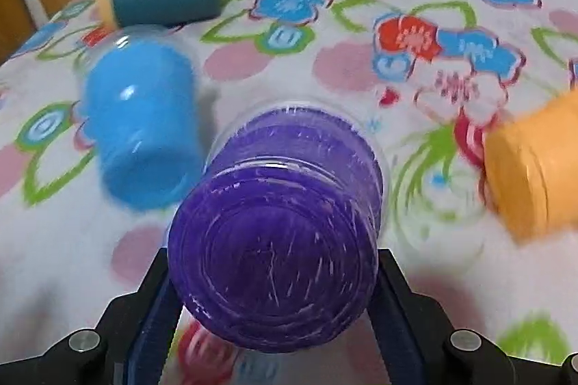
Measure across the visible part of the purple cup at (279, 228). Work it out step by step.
Physical size ≈ 4.9 cm
Edge pixels: (171, 222), (378, 235)
Size in the image = √((378 − 171)² + (235 − 222)²) = 207 px
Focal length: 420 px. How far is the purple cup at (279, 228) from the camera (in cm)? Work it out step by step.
Distance = focal length × physical size ÷ size in the image = 420 × 4.9 ÷ 207 = 9.9 cm
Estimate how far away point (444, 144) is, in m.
0.221
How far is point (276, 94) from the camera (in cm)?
27.5
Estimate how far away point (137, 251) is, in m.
0.201
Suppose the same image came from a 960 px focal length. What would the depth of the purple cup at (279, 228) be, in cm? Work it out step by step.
Distance = focal length × physical size ÷ size in the image = 960 × 4.9 ÷ 207 = 22.7 cm
